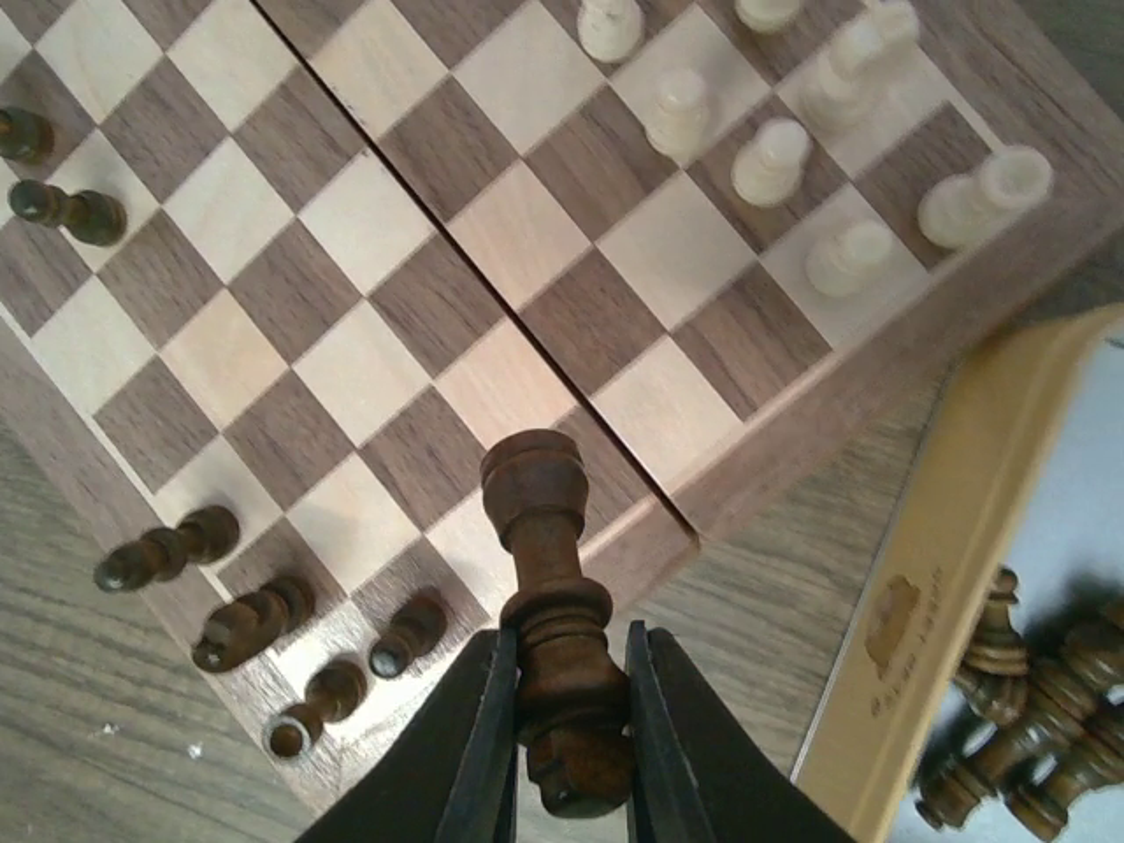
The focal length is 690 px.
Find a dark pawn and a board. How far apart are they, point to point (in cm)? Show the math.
Dark pawn: at (28, 139), depth ≈ 19.5 cm
Board: at (287, 355), depth ≈ 19.6 cm
Offset across the image ≈ 9.7 cm
Depth offset = 19.6 − 19.5 = 0.1 cm
Total distance = √(offset across the image² + depth offset²) = √(9.7² + 0.1²) = 9.7 cm
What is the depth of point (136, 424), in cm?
20.4
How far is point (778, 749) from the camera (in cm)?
21.0
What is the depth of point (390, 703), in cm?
19.9
